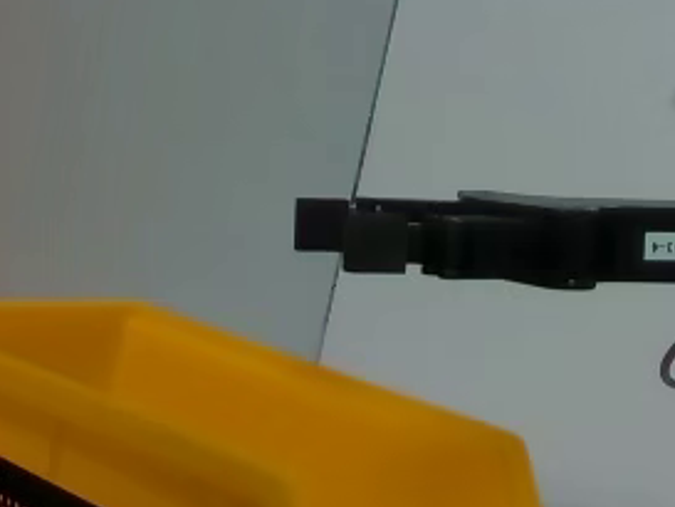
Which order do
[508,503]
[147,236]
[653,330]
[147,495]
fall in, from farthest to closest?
[653,330] → [147,236] → [508,503] → [147,495]

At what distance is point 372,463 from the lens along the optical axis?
546mm

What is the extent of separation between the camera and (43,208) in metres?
0.681

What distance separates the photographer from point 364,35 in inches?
36.58

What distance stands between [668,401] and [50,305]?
45.8 cm

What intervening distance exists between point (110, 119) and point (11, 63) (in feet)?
0.271

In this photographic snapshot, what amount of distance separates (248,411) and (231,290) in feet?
0.957

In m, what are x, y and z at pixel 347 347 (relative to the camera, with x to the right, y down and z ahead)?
(0.006, 0.061, 0.983)

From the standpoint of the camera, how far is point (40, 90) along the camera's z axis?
0.656 m

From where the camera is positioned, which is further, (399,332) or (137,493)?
(399,332)

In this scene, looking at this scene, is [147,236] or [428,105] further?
[428,105]

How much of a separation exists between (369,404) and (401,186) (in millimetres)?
427

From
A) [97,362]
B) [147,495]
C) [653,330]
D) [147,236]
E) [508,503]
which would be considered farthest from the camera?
[653,330]

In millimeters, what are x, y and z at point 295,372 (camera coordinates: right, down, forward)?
(-16, 45, 566)

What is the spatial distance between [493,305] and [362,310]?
0.088 m

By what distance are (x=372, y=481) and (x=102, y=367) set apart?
0.125 m

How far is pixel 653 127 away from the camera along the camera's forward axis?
2.957 ft

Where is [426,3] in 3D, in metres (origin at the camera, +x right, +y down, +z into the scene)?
(0.056, -0.159, 0.950)

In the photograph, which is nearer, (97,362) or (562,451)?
(97,362)

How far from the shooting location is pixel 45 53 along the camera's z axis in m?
0.653

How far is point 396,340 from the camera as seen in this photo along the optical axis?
0.970 m

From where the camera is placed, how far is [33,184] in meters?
0.668

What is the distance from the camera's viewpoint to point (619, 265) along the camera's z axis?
512 mm
